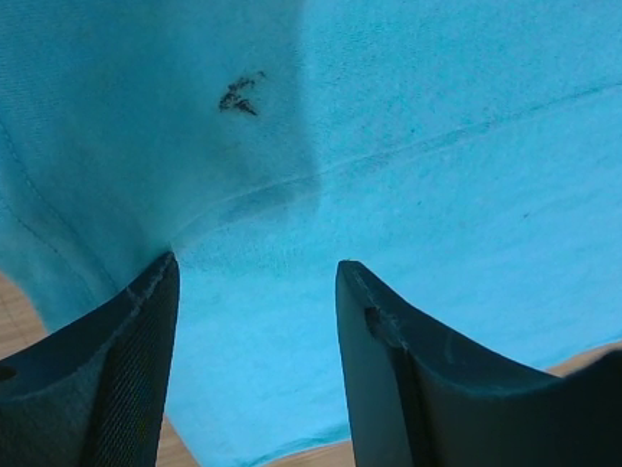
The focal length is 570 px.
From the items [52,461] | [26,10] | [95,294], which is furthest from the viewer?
[95,294]

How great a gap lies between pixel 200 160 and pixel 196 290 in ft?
0.171

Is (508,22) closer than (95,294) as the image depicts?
Yes

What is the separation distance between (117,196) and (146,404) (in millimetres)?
55

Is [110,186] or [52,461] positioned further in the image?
[110,186]

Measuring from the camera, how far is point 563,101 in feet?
0.527

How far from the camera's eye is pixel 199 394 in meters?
0.224

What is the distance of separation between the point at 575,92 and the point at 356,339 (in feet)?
0.320

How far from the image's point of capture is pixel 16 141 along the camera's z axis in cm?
11.8

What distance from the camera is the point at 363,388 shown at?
0.363 feet

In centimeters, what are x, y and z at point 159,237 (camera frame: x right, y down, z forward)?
(-4.1, 0.1, 15.2)

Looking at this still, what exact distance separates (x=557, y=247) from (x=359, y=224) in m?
0.090

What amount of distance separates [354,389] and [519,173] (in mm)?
95

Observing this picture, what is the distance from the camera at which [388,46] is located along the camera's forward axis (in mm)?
129

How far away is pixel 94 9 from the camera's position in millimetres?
102

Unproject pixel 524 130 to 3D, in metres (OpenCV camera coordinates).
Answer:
(0.061, -0.030, 0.165)

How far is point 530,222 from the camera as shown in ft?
0.659

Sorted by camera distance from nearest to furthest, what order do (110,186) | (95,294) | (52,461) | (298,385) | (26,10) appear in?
(52,461)
(26,10)
(110,186)
(95,294)
(298,385)

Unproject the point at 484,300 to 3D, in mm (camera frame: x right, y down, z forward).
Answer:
(69, 26, 232)

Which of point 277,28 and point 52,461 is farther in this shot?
point 277,28

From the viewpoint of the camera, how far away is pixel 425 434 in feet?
0.236

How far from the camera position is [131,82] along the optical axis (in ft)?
0.381

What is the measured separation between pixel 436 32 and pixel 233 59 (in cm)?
4.8
